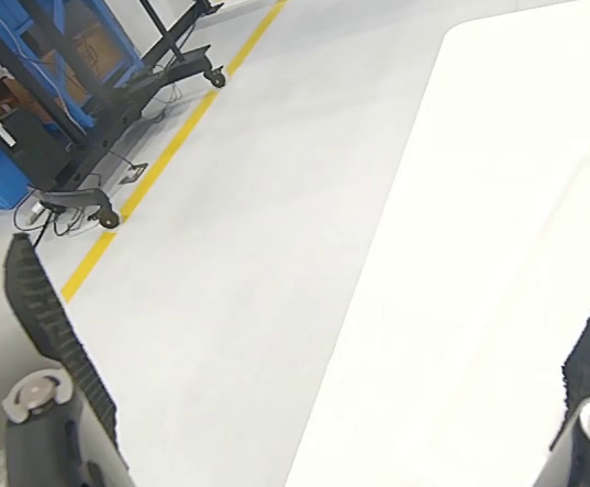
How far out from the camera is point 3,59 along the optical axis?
211.7 cm

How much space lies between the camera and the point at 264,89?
2394 millimetres

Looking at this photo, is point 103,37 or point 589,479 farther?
point 103,37

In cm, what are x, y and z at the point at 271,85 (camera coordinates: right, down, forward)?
(-10.3, -70.9, 238.5)

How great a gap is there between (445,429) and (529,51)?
48.2 cm

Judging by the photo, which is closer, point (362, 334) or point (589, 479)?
point (589, 479)

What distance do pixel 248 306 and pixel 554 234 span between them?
1.118 m

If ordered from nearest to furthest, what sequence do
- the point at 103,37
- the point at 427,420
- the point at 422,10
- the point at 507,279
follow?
the point at 427,420 → the point at 507,279 → the point at 422,10 → the point at 103,37

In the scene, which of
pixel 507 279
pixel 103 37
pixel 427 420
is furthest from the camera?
pixel 103 37

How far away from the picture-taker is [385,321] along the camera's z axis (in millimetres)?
410

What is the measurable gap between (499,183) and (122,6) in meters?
3.274

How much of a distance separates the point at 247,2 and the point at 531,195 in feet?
11.397

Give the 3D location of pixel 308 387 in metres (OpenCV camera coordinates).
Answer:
(0.029, 0.315, 1.148)

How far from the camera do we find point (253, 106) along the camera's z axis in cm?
232.8

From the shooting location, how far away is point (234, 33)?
10.387 feet

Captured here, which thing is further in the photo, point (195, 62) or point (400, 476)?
point (195, 62)

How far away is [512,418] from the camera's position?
28.9 cm

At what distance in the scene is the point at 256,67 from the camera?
2.619 metres

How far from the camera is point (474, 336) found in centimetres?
33.2

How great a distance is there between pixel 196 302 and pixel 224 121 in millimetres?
1064

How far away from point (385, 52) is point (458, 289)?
191.6 cm

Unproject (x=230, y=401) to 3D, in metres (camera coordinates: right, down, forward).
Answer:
(-0.151, 0.368, 1.227)

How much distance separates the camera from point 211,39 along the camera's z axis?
3261mm
